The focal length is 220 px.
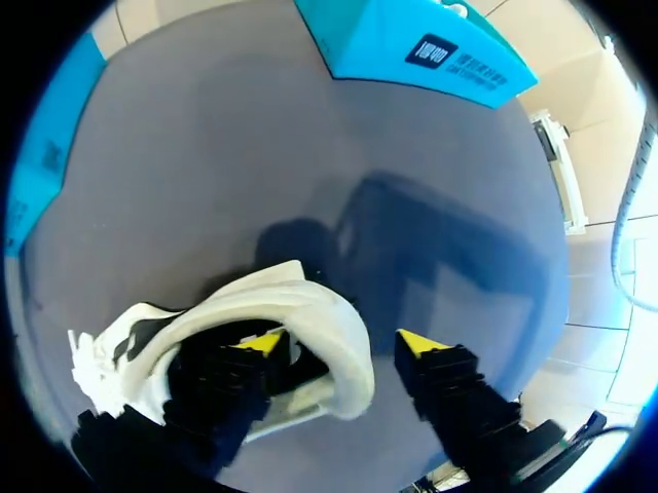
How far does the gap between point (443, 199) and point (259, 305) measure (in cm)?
22.2

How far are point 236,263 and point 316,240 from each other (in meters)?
0.069

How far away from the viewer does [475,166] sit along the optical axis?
25.1cm

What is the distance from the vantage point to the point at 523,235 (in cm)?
28.7

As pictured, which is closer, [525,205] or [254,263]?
[254,263]

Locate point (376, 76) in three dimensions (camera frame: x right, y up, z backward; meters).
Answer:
(0.041, 0.217, -0.199)

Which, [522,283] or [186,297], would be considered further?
[522,283]

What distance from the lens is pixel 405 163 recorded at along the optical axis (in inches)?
8.35

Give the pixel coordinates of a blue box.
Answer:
(412,45)

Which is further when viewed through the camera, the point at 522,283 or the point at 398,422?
the point at 522,283

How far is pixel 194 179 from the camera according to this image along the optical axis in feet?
0.494

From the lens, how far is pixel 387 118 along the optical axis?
0.209 m

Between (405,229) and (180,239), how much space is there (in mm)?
210

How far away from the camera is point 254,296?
0.296 feet

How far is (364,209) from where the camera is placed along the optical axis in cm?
19.6

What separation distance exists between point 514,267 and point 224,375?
1.264ft

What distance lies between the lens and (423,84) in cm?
22.4

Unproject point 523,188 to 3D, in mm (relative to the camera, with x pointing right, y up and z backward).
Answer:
(354, 126, -301)
